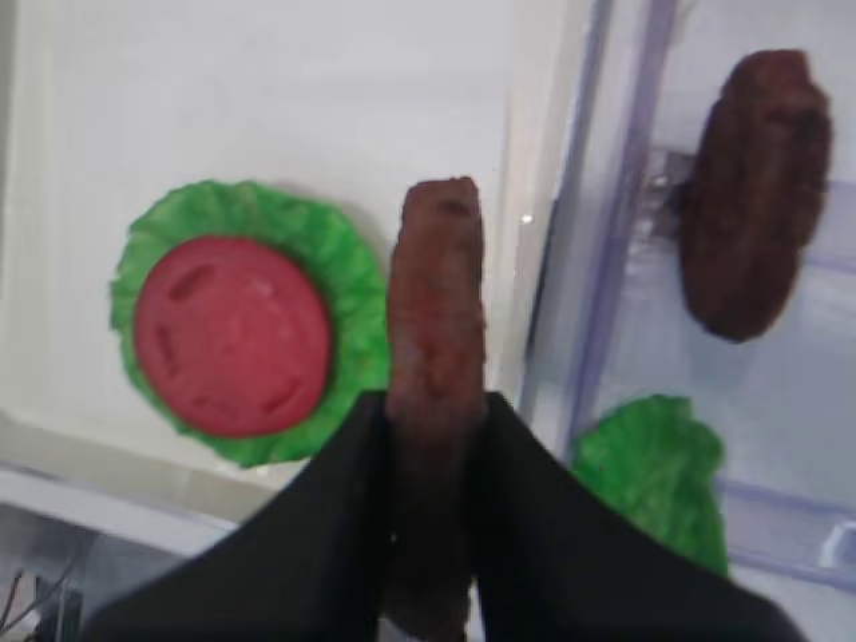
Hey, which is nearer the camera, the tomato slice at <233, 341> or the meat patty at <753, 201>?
The nearer one is the meat patty.
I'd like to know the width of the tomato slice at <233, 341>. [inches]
Roughly 3.2 in.
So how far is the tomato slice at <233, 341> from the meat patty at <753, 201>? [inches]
About 7.4 in, straight-line.
